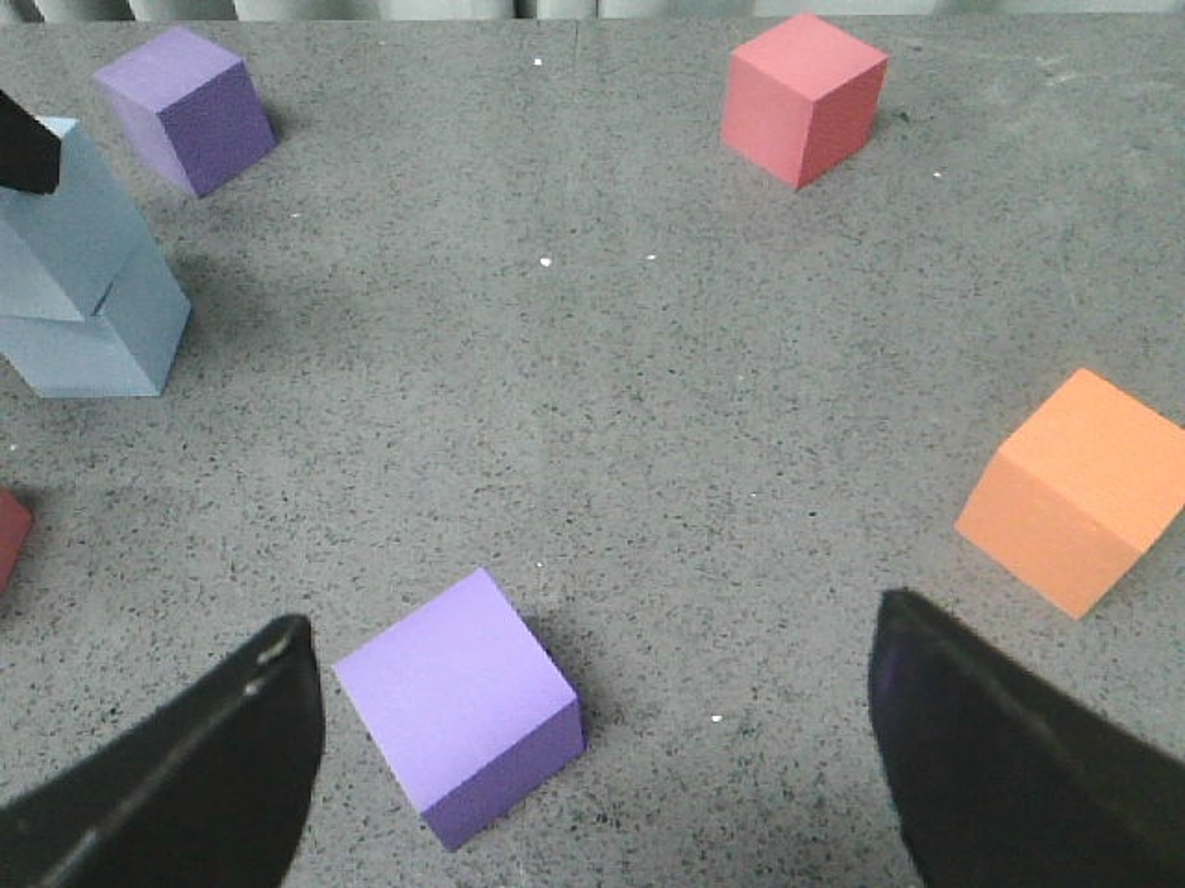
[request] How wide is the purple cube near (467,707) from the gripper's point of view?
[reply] about 2.3 inches
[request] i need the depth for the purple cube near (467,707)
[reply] about 11.7 inches
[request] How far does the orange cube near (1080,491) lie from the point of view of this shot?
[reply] about 13.3 inches
